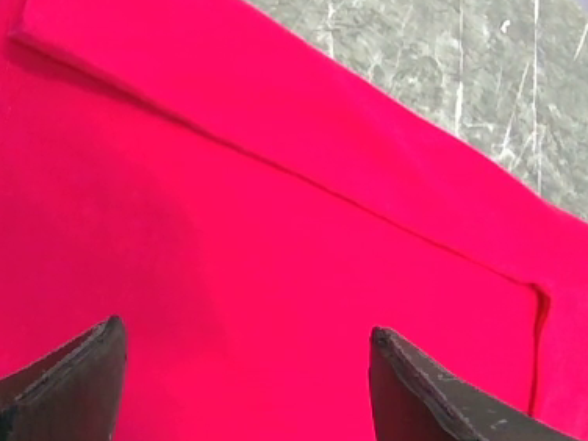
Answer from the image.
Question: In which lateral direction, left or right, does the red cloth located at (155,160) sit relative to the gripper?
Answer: left

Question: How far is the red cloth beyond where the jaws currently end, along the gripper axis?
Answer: ~16 cm

